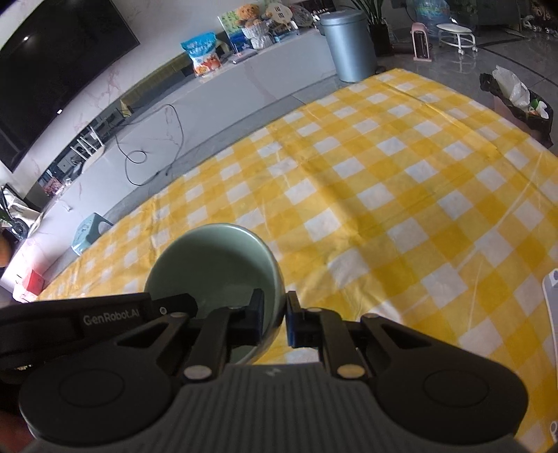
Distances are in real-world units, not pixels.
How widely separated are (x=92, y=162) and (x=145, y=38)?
30.89 inches

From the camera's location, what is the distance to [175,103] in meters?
1.164

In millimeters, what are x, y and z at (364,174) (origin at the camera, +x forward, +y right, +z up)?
(276, 100, 68)

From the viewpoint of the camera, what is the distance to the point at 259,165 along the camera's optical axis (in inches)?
13.95

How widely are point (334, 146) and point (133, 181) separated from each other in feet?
4.496

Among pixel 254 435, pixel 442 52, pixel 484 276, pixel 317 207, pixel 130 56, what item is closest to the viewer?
pixel 254 435

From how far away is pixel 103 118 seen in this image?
4.077 ft

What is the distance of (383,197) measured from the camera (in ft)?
0.817

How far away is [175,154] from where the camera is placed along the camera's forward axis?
135.3 centimetres

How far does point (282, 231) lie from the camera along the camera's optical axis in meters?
0.274

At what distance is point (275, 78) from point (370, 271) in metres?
1.378

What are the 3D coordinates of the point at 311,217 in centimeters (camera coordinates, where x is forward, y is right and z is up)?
(26.8, 3.8, 1.8)

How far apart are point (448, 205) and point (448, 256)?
2.25 inches

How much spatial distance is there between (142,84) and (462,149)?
163.5 cm

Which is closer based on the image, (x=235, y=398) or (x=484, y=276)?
(x=235, y=398)

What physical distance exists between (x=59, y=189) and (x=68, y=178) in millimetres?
139

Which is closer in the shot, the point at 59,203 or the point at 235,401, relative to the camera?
the point at 235,401

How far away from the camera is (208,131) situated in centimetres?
133.2

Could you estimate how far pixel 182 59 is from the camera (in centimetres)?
122.9

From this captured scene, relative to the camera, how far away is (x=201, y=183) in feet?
1.266

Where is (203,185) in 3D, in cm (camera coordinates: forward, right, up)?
(37.9, -10.8, 7.4)

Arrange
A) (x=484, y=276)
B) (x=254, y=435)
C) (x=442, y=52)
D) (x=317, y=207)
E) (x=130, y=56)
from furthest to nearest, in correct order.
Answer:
(x=442, y=52) > (x=130, y=56) > (x=317, y=207) > (x=484, y=276) > (x=254, y=435)

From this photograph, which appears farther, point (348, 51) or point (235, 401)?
point (348, 51)
